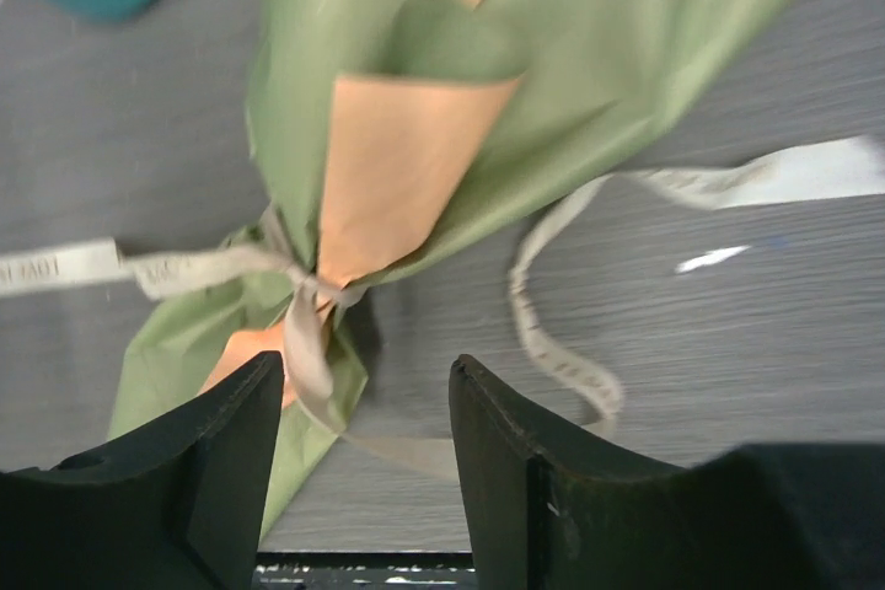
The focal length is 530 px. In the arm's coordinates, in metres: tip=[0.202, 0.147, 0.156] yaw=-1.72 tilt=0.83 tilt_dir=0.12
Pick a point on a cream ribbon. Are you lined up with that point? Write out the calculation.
Cream ribbon: pixel (841, 169)
Where the gripper would land if it went straight down: (442, 312)
Gap right in the image ≈ 0.180 m
Gap up in the image ≈ 0.068 m
Image right, in the arm's axes = (cos(yaw), sin(yaw)) = (cos(-1.72), sin(-1.72)) = (-0.149, -0.989)
Image up, in the arm's axes = (-sin(yaw), cos(yaw)) = (0.989, -0.149)
Move = gap right * image right + gap up * image up = 0.180 * (-0.149, -0.989) + 0.068 * (0.989, -0.149) = (0.040, -0.188) m
Goal = tip + move = (0.202, 0.147) + (0.040, -0.188) = (0.242, -0.041) m
Length of the move = sqrt(0.040^2 + (-0.188)^2) = 0.192 m
Lined up (within 0.02 m)? 0.192 >= 0.02, so no
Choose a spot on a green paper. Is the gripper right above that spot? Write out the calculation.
Green paper: pixel (616, 60)
Where the gripper would land if it went straight down: (442, 312)
Gap right in the image ≈ 0.076 m
Gap up in the image ≈ 0.105 m
Image right, in the arm's axes = (cos(yaw), sin(yaw)) = (cos(-1.72), sin(-1.72)) = (-0.149, -0.989)
Image up, in the arm's axes = (-sin(yaw), cos(yaw)) = (0.989, -0.149)
Move = gap right * image right + gap up * image up = 0.076 * (-0.149, -0.989) + 0.105 * (0.989, -0.149) = (0.093, -0.091) m
Goal = tip + move = (0.202, 0.147) + (0.093, -0.091) = (0.295, 0.056) m
Length of the move = sqrt(0.093^2 + (-0.091)^2) = 0.130 m
Lined up (within 0.02 m)? 0.130 >= 0.02, so no
